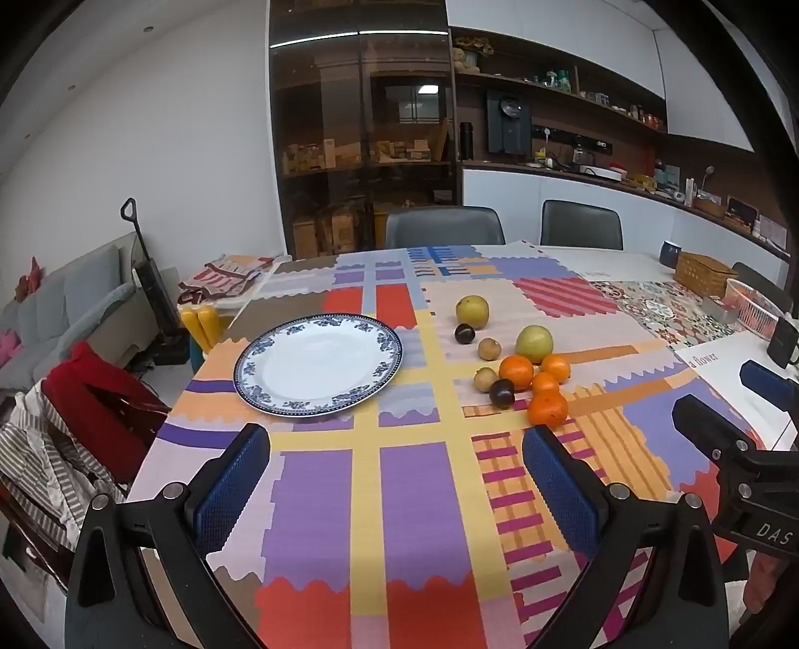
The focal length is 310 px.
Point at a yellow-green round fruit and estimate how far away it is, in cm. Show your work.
Location: (473, 309)
Opposite edges: (456, 312), (488, 312)
Apparent size = 488 - 456 = 32 px
Physical size: about 4.6 cm
Distance from the camera = focal length * physical size / apparent size = 310 * 4.6 / 32 = 44.6 cm
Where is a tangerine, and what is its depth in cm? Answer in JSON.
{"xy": [514, 368], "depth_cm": 31.0}
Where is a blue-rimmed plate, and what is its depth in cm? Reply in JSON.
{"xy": [314, 366], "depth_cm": 37.7}
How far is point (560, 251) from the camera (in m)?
0.785
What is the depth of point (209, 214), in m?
1.487
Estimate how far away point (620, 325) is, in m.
0.428
